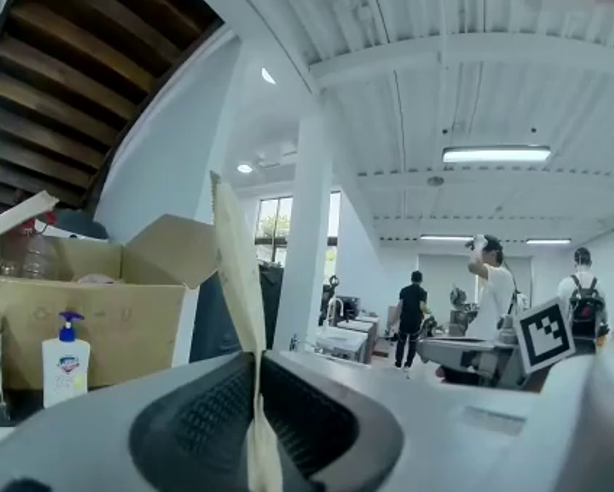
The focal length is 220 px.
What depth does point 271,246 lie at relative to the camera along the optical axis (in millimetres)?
5399

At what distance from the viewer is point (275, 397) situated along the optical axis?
94mm

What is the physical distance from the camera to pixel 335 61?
142.8 cm

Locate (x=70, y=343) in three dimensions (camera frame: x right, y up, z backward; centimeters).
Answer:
(-40.3, -17.9, -22.1)

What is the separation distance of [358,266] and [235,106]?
5453 mm

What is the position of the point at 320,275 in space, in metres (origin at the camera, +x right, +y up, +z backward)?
(0.102, -0.213, -1.591)

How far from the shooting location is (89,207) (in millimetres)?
1471

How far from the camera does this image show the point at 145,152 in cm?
125.0

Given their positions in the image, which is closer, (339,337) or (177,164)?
(177,164)

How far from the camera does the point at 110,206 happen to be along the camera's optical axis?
4.438ft

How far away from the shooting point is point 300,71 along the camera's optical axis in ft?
4.419

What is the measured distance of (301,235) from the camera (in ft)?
5.227

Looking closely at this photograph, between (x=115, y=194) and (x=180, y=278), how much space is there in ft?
5.126

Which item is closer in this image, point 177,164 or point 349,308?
point 177,164

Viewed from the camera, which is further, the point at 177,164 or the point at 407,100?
the point at 407,100

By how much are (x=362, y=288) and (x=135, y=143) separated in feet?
18.872

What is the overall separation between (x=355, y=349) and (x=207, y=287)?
127.2 centimetres
